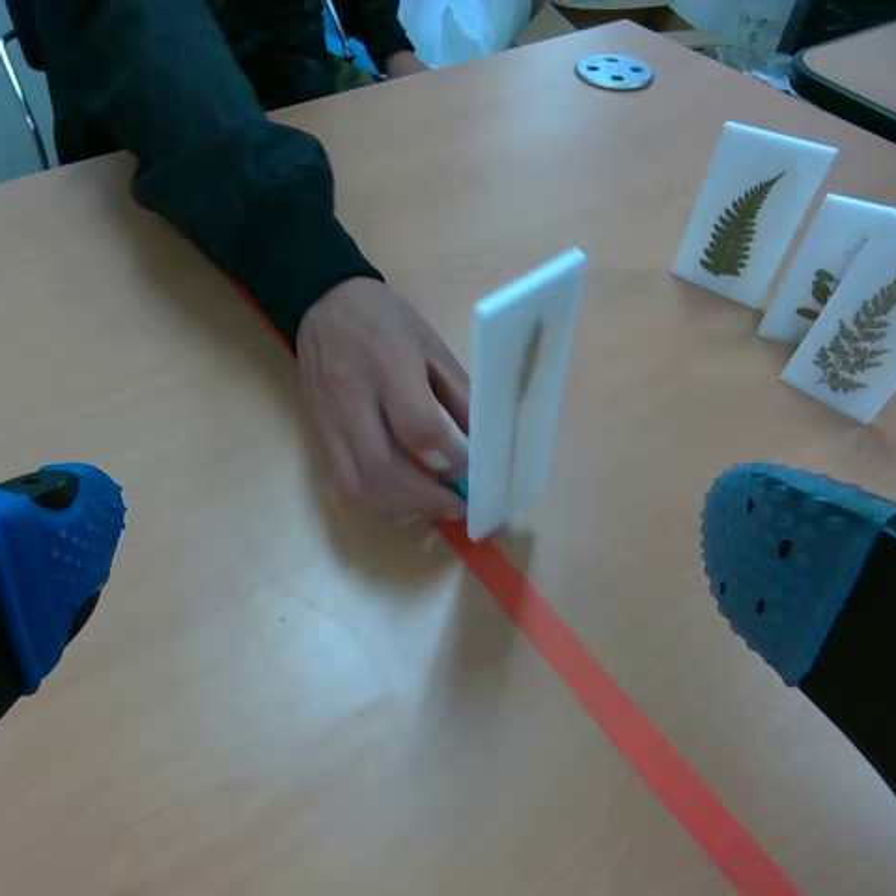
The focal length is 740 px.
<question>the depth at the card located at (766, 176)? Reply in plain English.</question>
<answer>Around 441 mm.</answer>
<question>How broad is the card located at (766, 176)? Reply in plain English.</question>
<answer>Close to 63 mm.</answer>
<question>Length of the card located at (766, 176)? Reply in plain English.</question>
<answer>close to 103 mm</answer>
